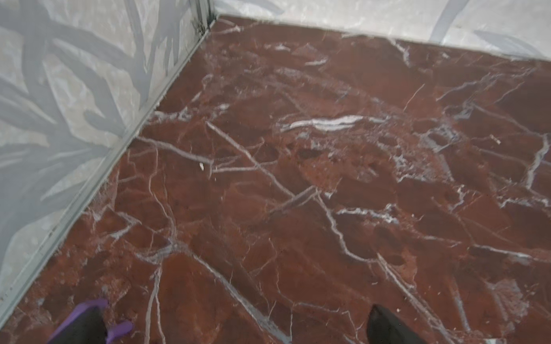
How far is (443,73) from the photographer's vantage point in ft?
1.280

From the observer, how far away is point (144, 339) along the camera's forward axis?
0.660 ft

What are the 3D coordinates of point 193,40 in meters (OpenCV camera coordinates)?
(-0.160, -0.238, 0.494)

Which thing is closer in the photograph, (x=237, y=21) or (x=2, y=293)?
(x=2, y=293)

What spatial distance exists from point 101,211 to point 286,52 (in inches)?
12.68

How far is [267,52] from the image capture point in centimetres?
40.4

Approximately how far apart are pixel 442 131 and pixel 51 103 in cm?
43.8

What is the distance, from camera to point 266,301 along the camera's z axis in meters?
0.225

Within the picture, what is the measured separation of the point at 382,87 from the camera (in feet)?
1.218

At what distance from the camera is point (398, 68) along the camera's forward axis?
15.48 inches

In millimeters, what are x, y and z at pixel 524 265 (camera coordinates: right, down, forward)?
(206, 73, 259)

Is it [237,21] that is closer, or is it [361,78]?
[361,78]

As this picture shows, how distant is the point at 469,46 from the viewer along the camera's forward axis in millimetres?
453

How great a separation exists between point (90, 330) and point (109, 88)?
1.102 feet

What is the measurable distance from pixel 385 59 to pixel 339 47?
0.215ft

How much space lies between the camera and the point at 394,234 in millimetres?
265

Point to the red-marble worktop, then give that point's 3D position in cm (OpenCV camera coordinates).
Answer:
(309,180), at (3.3, 0.8, 29.1)

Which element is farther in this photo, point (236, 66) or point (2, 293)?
point (236, 66)
